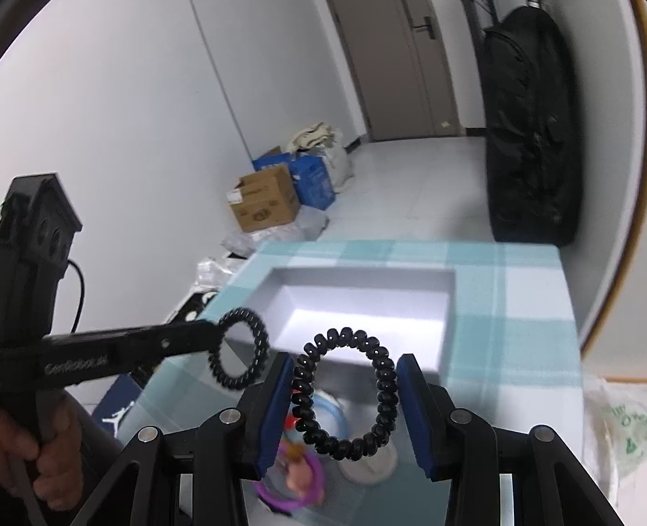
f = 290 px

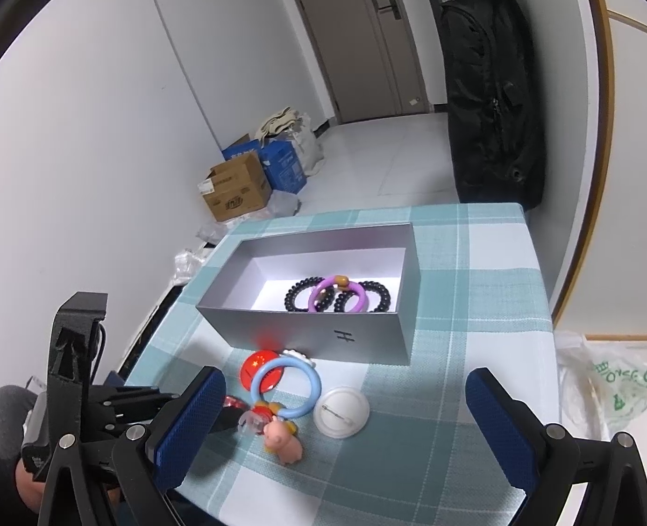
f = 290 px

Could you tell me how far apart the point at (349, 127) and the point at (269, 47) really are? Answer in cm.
99.8 cm

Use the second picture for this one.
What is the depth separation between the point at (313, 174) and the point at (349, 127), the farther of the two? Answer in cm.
62.5 cm

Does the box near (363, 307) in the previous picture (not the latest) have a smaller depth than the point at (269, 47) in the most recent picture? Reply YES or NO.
YES

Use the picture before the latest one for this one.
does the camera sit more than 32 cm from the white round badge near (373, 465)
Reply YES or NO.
NO

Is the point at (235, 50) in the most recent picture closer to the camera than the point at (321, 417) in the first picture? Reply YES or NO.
NO

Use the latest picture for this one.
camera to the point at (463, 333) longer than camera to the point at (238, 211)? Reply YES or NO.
NO

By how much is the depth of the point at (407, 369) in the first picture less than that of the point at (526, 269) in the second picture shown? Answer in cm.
12.0 cm

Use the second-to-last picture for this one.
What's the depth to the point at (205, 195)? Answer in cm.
119.7 cm

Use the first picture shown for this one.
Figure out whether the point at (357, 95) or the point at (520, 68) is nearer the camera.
The point at (520, 68)

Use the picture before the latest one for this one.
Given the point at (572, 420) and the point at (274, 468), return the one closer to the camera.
The point at (572, 420)

